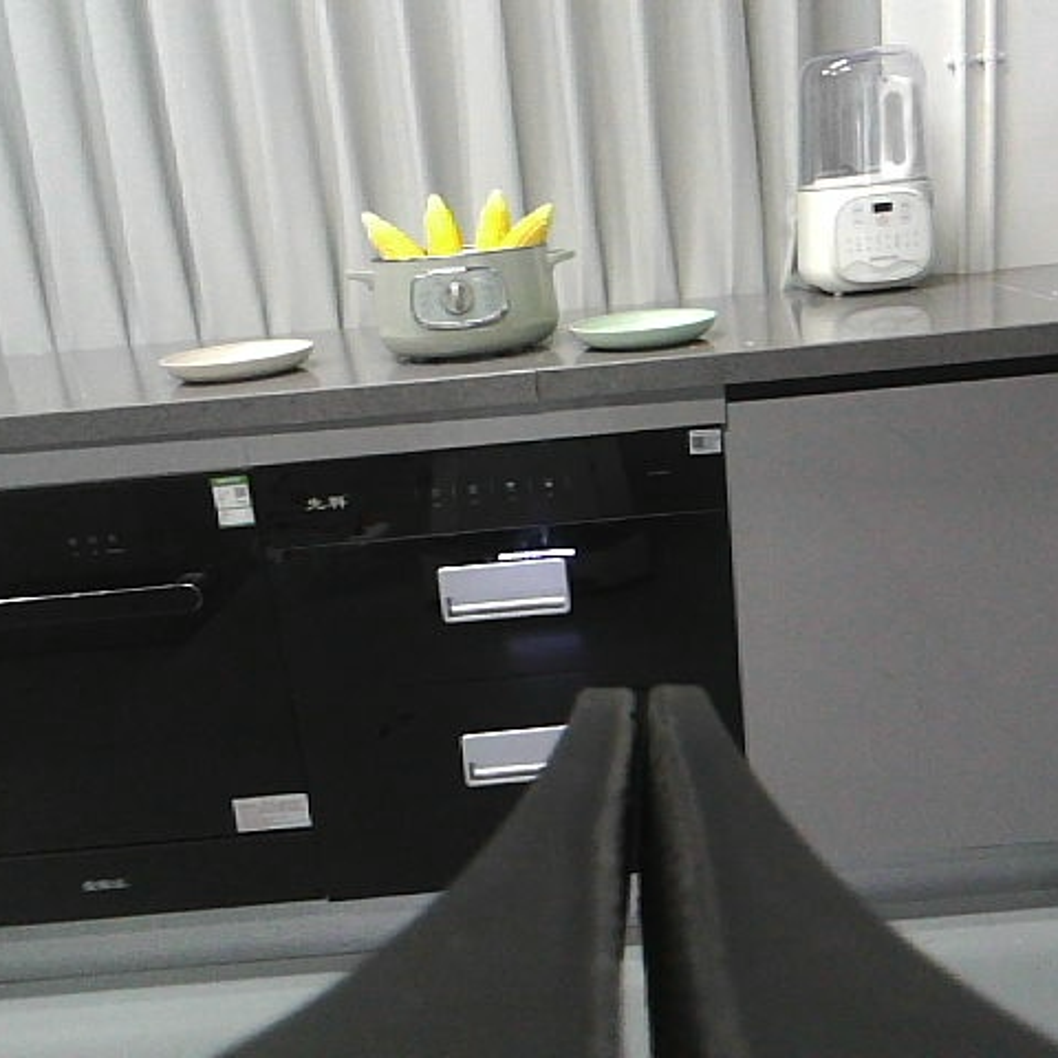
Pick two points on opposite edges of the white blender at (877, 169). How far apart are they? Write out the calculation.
Actual span ≈ 19.5 cm
Endpoints: (801, 169), (924, 169)
Apparent span = 924 − 801 = 123 px
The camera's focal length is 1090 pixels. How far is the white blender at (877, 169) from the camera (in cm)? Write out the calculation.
Depth = focal length × actual span ÷ apparent span = 1090 × 19.5 ÷ 123 = 172.8 cm
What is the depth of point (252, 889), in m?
1.543
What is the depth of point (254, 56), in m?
1.761
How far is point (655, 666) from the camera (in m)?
1.439
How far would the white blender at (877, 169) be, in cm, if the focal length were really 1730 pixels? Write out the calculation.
Depth = focal length × actual span ÷ apparent span = 1730 × 19.5 ÷ 123 = 274.3 cm
